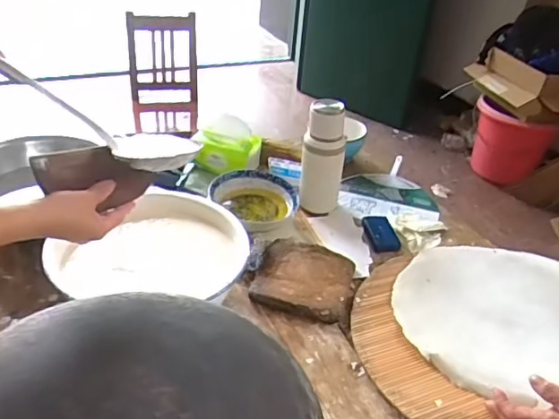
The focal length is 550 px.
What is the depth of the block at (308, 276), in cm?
89.6
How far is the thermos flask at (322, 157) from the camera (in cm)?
105.9
